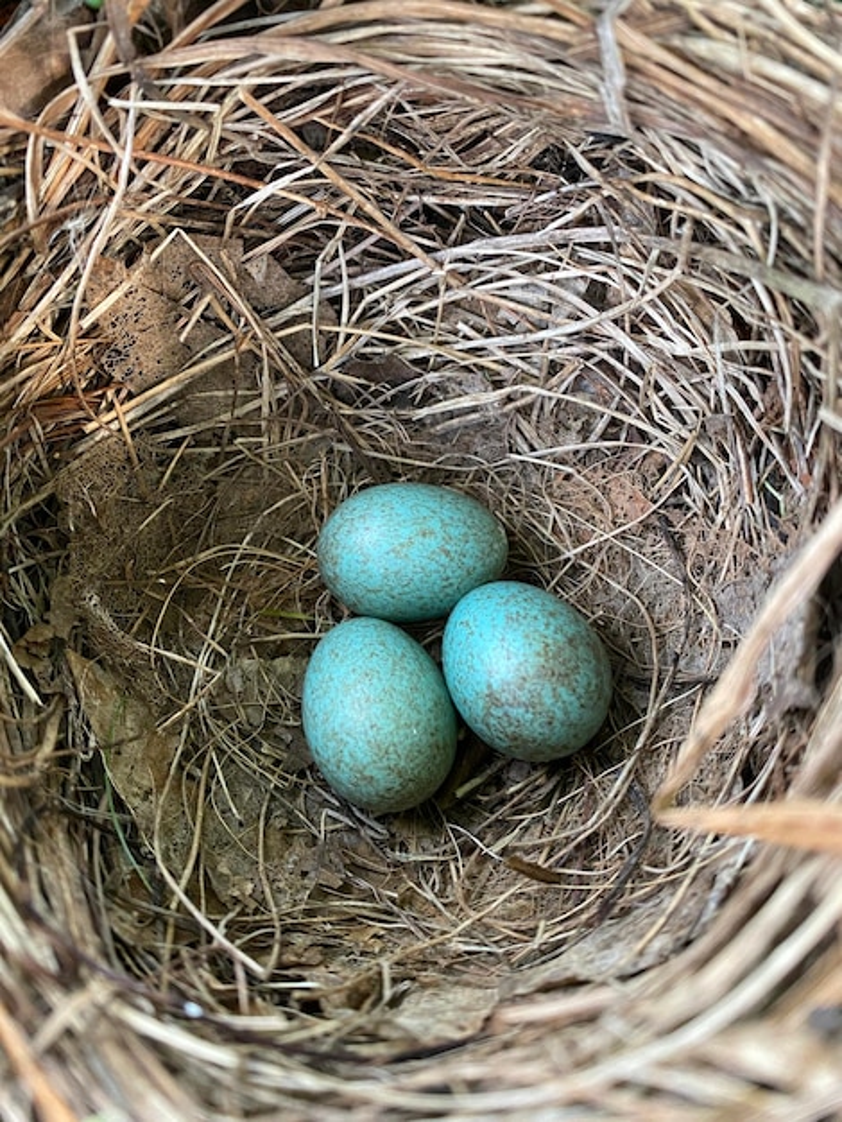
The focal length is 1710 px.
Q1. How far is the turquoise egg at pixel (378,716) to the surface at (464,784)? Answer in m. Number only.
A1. 0.024

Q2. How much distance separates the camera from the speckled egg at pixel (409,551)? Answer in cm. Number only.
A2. 24.2

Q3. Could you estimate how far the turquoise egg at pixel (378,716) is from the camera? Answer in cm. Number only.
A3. 23.3

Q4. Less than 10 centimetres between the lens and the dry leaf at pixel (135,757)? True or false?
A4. False

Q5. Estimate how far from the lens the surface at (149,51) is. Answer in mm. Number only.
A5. 224

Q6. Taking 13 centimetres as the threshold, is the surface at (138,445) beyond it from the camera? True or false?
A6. True

